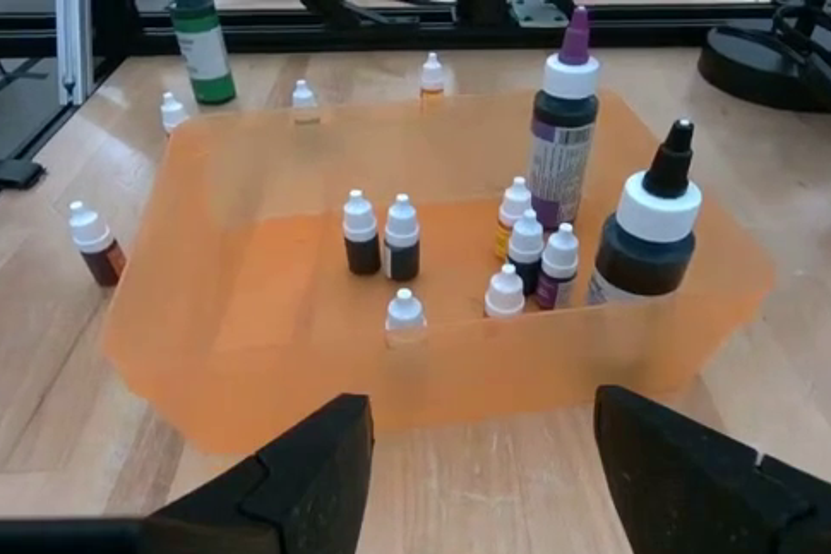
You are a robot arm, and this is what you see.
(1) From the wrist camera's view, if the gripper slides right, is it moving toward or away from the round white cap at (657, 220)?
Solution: Toward
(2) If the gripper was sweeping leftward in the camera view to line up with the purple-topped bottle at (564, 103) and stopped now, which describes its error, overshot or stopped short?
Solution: Overshot
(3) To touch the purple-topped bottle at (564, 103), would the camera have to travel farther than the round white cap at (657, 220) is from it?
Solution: Yes
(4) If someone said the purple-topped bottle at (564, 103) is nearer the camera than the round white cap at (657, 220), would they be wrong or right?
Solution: Wrong
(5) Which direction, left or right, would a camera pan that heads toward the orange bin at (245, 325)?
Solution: Left
